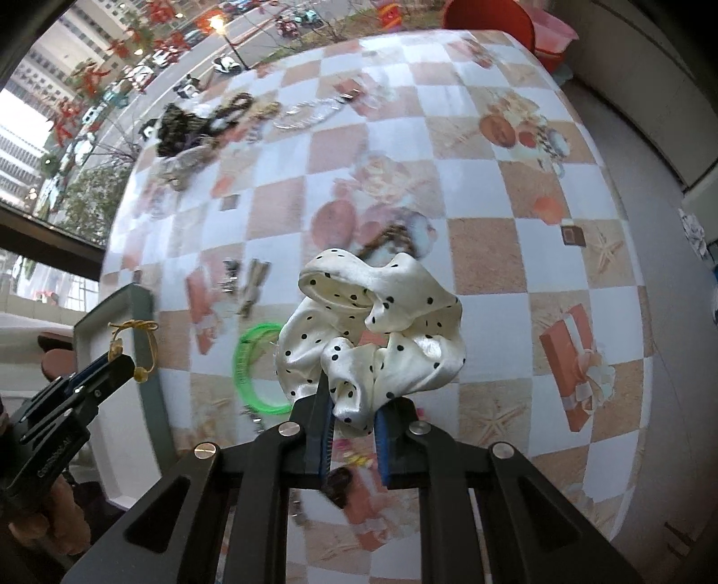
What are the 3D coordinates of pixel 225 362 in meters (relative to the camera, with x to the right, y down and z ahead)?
(-0.120, 0.053, 0.240)

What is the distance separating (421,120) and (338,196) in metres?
0.131

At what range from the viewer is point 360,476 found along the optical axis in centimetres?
19.4

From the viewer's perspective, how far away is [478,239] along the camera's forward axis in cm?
20.6

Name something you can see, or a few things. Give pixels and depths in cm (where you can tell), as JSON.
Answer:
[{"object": "white polka-dot scrunchie", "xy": [373, 332], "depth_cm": 10.2}, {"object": "tie", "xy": [135, 346]}]

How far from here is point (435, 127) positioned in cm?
23.5

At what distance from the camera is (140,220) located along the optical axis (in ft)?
1.050

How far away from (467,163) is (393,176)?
0.074 m

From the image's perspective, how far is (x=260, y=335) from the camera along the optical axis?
0.234 metres

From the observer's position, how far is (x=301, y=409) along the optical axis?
3.48 inches

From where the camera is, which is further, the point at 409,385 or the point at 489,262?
the point at 489,262

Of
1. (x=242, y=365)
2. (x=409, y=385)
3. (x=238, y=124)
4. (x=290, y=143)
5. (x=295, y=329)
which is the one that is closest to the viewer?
(x=409, y=385)

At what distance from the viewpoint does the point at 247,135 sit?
0.974ft

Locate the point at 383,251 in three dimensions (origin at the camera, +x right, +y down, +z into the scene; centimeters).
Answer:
(2.6, -4.5, 22.4)

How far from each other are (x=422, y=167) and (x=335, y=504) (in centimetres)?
30.5

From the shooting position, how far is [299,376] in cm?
12.8

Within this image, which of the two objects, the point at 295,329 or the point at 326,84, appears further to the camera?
the point at 326,84

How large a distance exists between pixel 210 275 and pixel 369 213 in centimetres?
17.5
